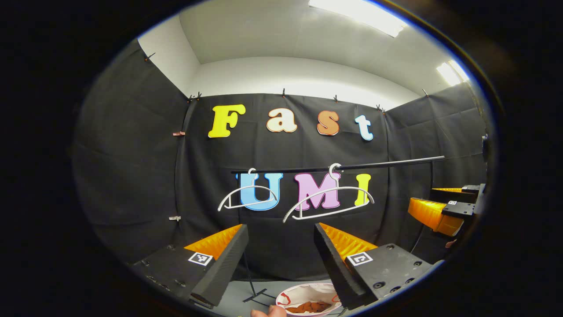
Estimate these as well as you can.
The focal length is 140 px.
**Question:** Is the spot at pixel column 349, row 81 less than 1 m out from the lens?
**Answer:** no

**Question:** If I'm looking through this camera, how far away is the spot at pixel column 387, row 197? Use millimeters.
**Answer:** 1002 mm

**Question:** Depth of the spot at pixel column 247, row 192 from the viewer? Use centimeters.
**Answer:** 93.9 cm

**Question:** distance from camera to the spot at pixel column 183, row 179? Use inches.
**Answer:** 34.4 in

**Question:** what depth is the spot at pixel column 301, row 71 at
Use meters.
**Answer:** 1.690 m

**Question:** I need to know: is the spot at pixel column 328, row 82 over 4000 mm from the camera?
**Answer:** no

